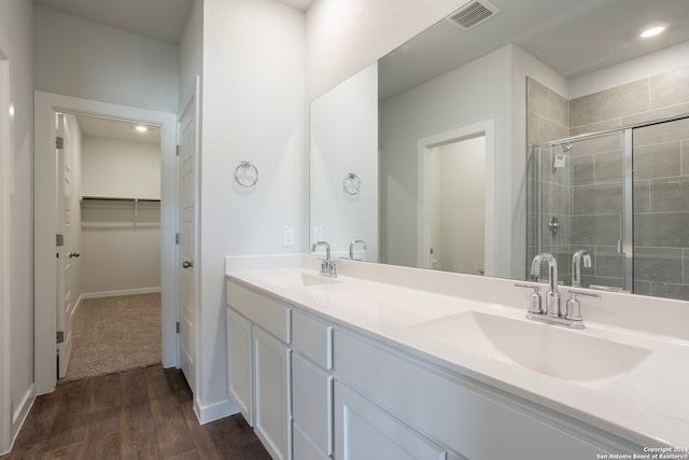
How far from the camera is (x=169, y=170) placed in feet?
8.80

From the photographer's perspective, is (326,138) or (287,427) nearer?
(287,427)

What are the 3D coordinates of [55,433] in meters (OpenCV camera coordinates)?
(-1.60, 1.12, 1.85)

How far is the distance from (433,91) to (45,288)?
8.91 ft

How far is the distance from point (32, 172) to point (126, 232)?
3.52 m

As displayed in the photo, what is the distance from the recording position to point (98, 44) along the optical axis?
2.49 metres

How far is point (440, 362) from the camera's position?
704 mm

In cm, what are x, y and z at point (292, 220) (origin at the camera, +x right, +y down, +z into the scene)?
(-36, -7, 229)

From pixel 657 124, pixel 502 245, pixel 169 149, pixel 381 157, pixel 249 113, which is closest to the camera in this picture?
pixel 657 124

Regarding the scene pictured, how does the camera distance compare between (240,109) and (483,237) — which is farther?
(240,109)

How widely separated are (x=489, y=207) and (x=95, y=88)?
2.84 metres

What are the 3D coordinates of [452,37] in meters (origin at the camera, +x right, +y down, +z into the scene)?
(0.45, -0.81, 1.40)

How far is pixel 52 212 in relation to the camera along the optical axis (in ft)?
7.46

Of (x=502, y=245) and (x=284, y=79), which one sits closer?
(x=502, y=245)

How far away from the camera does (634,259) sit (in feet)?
3.01

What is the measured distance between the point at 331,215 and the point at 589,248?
142 cm

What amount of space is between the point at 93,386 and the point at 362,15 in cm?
301

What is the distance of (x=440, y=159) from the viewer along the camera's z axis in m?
1.48

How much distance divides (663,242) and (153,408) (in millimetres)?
2609

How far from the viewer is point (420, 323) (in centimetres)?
98

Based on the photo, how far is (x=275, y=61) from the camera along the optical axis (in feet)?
7.25

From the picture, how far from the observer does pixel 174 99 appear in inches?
107

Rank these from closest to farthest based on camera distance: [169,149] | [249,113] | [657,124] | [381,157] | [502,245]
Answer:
[657,124], [502,245], [381,157], [249,113], [169,149]
